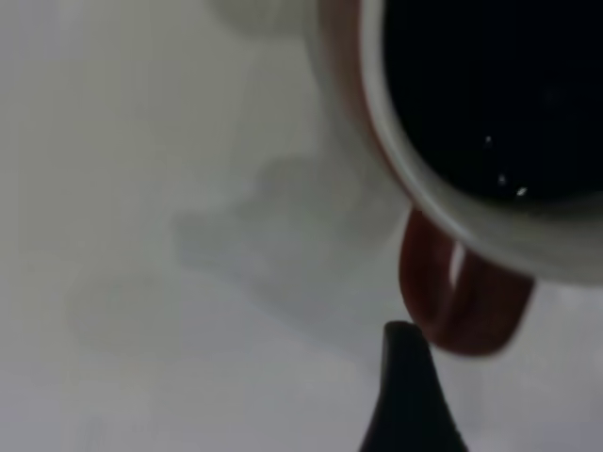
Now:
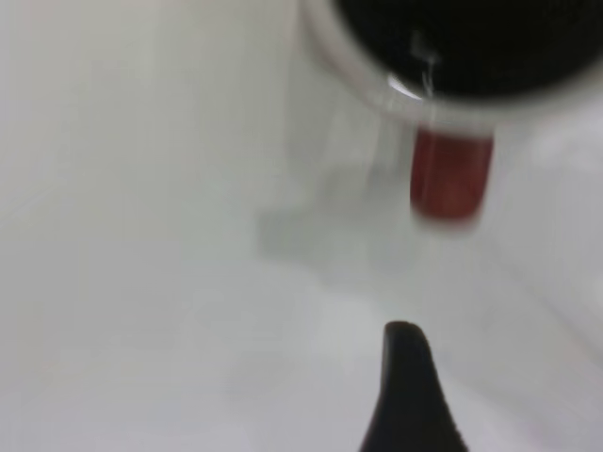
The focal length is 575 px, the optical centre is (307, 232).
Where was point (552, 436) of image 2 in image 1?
out of view
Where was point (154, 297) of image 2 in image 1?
out of view
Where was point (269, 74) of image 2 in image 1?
out of view
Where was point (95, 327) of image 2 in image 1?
out of view
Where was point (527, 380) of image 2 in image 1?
out of view
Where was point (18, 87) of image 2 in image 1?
out of view
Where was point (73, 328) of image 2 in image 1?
out of view
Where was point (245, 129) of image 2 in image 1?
out of view
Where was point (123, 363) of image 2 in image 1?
out of view
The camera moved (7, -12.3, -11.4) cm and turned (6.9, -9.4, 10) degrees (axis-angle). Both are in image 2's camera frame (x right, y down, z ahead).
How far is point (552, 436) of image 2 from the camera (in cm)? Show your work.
Same point in image 1: out of view, so can't triangulate
Depth ≈ 28.1 cm
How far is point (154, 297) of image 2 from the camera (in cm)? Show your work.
Same point in image 1: out of view, so can't triangulate
Depth ≈ 28.5 cm
